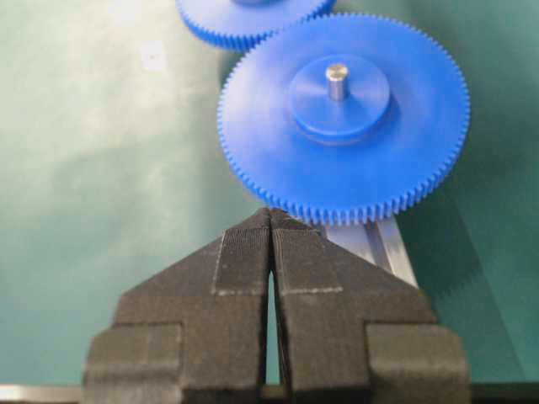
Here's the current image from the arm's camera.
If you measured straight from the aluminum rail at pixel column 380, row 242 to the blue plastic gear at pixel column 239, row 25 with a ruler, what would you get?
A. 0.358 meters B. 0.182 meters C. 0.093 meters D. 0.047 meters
B
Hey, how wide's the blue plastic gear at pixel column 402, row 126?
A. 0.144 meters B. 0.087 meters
A
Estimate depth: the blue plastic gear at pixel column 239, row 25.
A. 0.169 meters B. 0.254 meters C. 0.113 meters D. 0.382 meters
D
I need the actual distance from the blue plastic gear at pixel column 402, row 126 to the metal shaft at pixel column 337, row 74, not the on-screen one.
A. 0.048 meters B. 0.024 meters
A
